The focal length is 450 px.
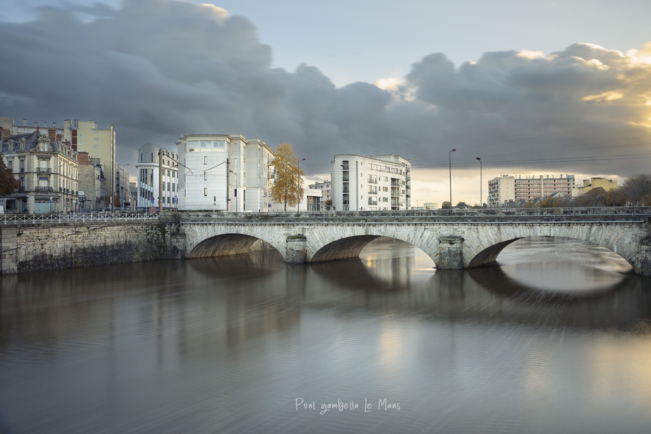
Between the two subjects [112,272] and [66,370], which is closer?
[66,370]

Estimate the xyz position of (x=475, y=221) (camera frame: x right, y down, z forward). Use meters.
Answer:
(12.69, 0.38, 38.44)

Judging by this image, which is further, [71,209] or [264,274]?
[71,209]

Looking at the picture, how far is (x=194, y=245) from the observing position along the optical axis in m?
55.2

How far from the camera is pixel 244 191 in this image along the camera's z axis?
74.1 meters

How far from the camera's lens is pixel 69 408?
14352 millimetres

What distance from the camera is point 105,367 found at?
1795 cm

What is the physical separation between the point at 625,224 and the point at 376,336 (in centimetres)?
2365

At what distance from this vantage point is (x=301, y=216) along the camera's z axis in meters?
47.6

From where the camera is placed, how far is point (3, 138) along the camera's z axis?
73.8 meters

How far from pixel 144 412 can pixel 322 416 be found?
5.48 metres

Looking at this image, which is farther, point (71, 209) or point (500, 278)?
point (71, 209)

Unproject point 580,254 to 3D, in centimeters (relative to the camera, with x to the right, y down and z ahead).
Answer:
(3368, 496, 5997)

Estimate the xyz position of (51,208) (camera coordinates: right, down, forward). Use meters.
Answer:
(-40.37, -1.22, 66.88)

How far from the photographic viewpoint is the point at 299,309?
2847 cm

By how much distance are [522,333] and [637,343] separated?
188 inches

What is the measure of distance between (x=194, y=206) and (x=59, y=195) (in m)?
20.9

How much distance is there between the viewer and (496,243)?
3794 centimetres

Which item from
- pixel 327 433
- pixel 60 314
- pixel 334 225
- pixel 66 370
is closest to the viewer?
pixel 327 433

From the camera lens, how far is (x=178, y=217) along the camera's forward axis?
181 ft

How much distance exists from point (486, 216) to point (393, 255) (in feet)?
79.1

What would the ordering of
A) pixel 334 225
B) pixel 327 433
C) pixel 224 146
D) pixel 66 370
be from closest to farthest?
pixel 327 433
pixel 66 370
pixel 334 225
pixel 224 146

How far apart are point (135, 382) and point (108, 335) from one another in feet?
24.2
